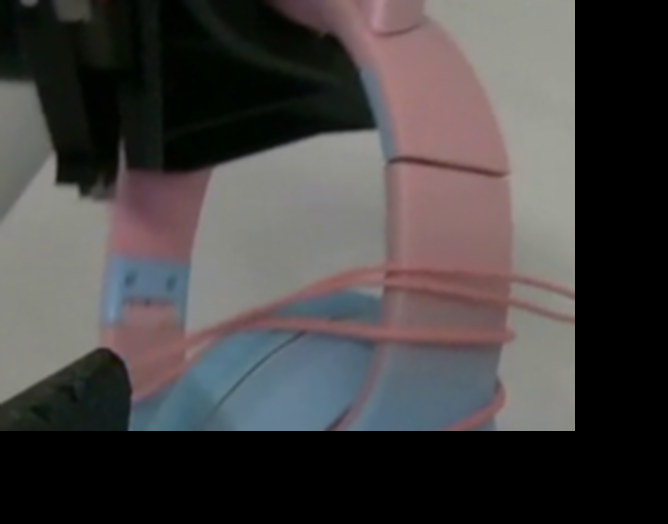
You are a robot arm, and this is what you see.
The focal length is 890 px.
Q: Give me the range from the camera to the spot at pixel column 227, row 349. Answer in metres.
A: 0.181 m
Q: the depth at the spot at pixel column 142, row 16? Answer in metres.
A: 0.194 m
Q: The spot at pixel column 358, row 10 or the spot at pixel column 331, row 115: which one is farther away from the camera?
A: the spot at pixel column 331, row 115
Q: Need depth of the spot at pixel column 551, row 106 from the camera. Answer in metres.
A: 0.528 m
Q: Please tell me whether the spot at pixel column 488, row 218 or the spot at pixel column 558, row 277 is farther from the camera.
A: the spot at pixel column 558, row 277
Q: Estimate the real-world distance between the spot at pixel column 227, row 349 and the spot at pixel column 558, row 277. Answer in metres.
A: 0.343 m
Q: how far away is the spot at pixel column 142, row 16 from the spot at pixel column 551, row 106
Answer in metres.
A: 0.386 m
